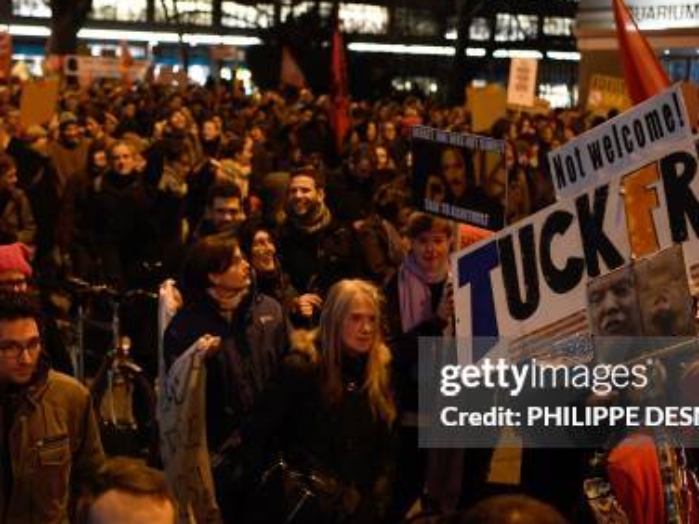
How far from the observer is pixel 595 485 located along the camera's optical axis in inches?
129

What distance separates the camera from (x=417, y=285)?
561 cm

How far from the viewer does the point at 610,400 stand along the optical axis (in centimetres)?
391

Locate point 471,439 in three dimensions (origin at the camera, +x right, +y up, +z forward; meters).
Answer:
(0.53, -0.77, 5.12)

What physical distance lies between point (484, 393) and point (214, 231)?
9.71ft

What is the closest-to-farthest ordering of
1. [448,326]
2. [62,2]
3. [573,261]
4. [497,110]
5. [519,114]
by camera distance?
[573,261] < [448,326] < [497,110] < [519,114] < [62,2]

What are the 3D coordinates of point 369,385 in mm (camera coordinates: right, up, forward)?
(72, -457, 4362)

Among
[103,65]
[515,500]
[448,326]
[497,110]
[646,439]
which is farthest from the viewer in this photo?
[103,65]

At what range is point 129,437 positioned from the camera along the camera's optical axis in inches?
246

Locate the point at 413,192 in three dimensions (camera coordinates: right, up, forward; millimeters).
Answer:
(329, 358, 6060)

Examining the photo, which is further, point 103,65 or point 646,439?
point 103,65

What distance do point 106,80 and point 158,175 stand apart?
21877mm

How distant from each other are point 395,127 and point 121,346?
856 cm

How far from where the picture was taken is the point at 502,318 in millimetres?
4439

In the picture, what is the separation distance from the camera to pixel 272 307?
5.16 metres

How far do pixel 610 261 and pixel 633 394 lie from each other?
629mm

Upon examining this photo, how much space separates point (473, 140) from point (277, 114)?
13566 millimetres

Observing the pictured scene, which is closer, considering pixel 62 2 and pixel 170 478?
pixel 170 478

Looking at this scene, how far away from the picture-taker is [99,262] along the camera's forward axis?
8305mm

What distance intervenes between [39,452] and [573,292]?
1929mm

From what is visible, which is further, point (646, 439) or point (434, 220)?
point (434, 220)

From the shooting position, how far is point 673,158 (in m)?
4.40

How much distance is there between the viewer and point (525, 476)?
444 cm
